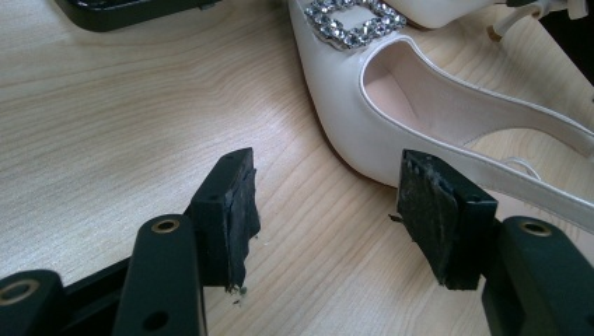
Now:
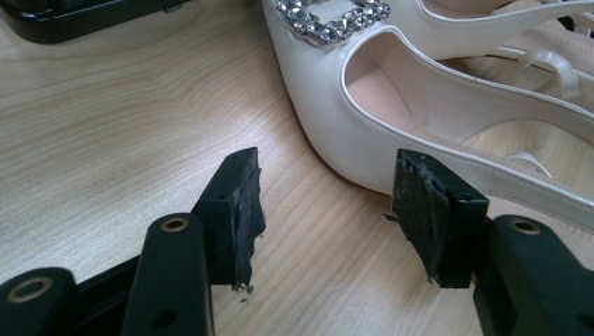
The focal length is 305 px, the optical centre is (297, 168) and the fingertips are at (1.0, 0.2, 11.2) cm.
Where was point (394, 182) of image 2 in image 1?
[400, 183]
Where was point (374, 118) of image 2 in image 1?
[388, 117]
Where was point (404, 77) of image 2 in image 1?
[413, 83]
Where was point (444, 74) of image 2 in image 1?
[450, 83]
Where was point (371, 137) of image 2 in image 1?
[385, 134]
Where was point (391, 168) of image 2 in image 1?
[397, 167]
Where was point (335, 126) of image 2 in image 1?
[351, 122]
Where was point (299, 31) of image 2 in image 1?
[324, 35]
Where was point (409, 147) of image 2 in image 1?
[416, 147]
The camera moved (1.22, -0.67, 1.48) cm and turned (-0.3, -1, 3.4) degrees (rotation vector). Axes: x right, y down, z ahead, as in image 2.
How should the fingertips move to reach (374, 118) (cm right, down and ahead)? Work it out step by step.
Same point in image 1: (388, 117)
Lens distortion: small
With the camera's turn undone = (388, 117) rotated by (0.3, 1, -3.4) degrees = (391, 110)
Shift in x = 391 − 374 = 17 px
Pixels from centre = 391 − 297 = 94 px
Depth = (focal length × move right − pixels from centre × move ahead) / shift = (305 × 1.22 − 94 × 1.48) / 17 = (372.1 − 139.12) / 17 = 232.98 / 17 = 13.7 cm
Right of the camera = (x − centre x) × depth / focal length = (374 − 297) × 13.7 / 305 = 3.5 cm
Down from the camera = (y − centre y) × depth / focal length = (118 − 168) × 13.7 / 305 = -2.2 cm
From the fingertips = (right, down, depth) − fingertips = (3.5, -2.2, 13.7) − (1.0, 0.2, 11.2) = (2.5, -2.4, 2.5) cm
Between the fingers? no
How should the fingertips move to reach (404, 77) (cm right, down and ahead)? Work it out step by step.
Same point in image 1: (413, 83)
Lens distortion: small, but the parallax is too slight for a reliable depth
Depth ≈ 18.1 cm
Right of the camera = (x − centre x) × depth / focal length = (404 − 297) × 18.1 / 305 = 6.3 cm
Down from the camera = (y − centre y) × depth / focal length = (77 − 168) × 18.1 / 305 = -5.4 cm
From the fingertips = (right, down, depth) − fingertips = (6.3, -5.4, 18.1) − (1.0, 0.2, 11.2) = (5.3, -5.6, 6.9) cm
Between the fingers? no
